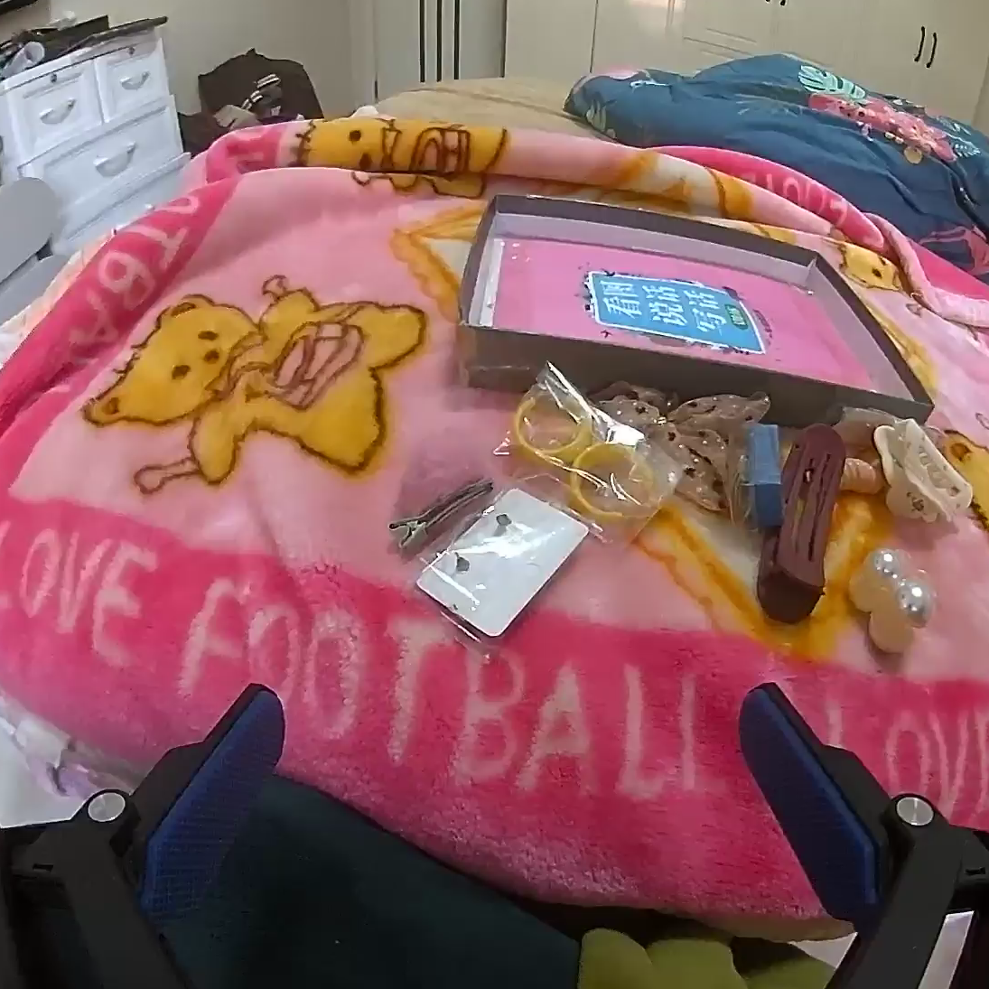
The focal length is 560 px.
Would a 3 inches slot accommodate the white card widthwise?
1) No 2) Yes
2)
Which is closest to the camera between the white card and the box?
1) the white card 2) the box
1)
From the box located at (691, 308), how far is the white card located at (486, 577)?
1) 10.9 inches 2) 20.6 inches
1)
